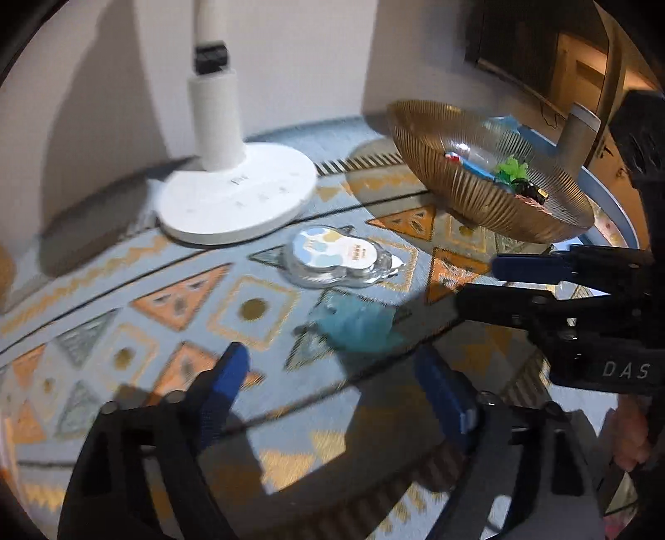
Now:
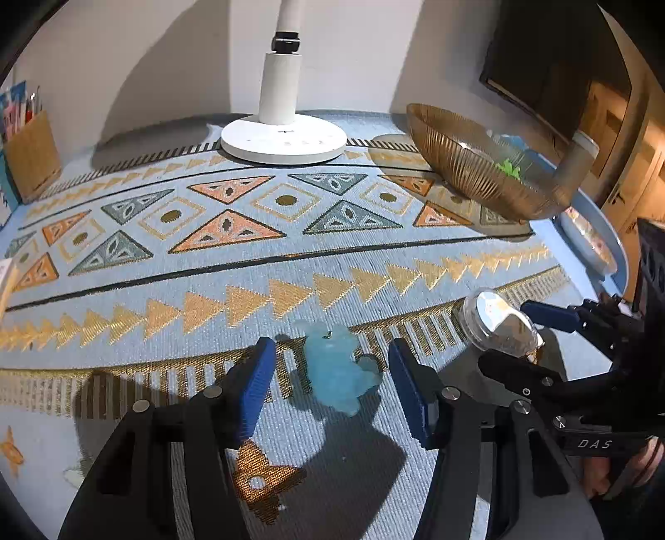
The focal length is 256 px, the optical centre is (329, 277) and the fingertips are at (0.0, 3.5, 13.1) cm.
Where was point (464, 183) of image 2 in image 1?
[471, 210]
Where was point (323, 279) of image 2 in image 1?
[324, 438]
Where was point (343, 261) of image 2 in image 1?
[344, 402]
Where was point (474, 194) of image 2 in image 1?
[485, 221]
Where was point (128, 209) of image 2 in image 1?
[79, 344]
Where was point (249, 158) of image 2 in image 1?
[195, 241]
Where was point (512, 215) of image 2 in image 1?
[529, 239]
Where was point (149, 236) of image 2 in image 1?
[110, 391]
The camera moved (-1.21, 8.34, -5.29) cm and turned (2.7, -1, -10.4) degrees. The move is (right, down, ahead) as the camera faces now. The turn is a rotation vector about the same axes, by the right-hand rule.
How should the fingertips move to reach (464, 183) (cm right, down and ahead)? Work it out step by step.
Same point in image 1: (471, 210)
Lens distortion: too large to triangulate
Depth ≈ 23.4 cm
Right of the camera ≈ 14.5 cm
Down from the camera ≈ -10.0 cm
Offset = (right, down, depth) − fingertips = (14.5, -10.0, 23.4) − (0.0, 3.5, 13.1) = (14.5, -13.5, 10.3) cm
Would the fingertips close on that exact spot? no
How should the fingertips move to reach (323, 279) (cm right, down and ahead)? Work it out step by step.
Same point in image 1: (324, 438)
Lens distortion: too large to triangulate
Depth ≈ 16.0 cm
Right of the camera = (x − centre x) × depth ÷ focal length = (323 − 329) × 16.0 ÷ 256 = -0.4 cm
Down from the camera = (y − centre y) × depth ÷ focal length = (279 − 277) × 16.0 ÷ 256 = 0.1 cm
Offset = (right, down, depth) − fingertips = (-0.4, 0.1, 16.0) − (0.0, 3.5, 13.1) = (-0.4, -3.4, 2.9) cm
Would the fingertips close on that exact spot? no
